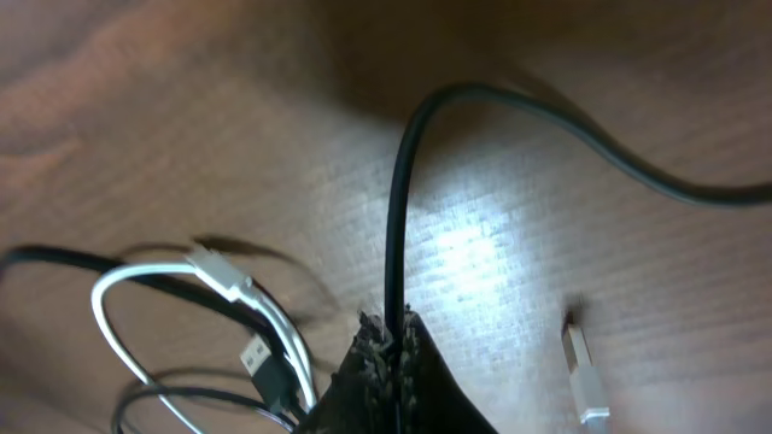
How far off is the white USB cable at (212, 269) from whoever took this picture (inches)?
The depth is 5.5 inches.
